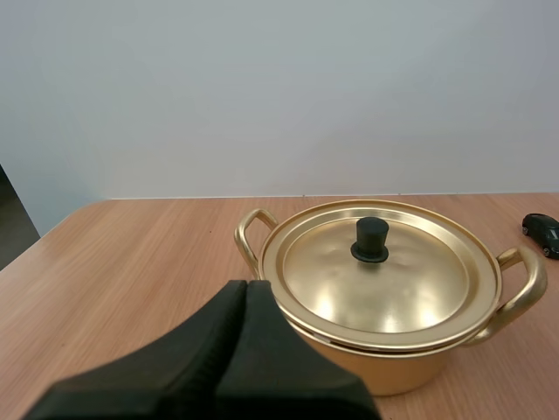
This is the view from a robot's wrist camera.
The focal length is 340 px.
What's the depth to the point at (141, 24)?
39.2 centimeters.
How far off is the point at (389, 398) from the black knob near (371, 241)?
10.8 centimeters.
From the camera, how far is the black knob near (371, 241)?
23.3 centimeters.
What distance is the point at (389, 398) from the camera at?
22.9 centimeters.
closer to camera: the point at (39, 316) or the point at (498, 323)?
The point at (498, 323).
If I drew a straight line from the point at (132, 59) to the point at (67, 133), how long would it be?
14.9 centimeters.
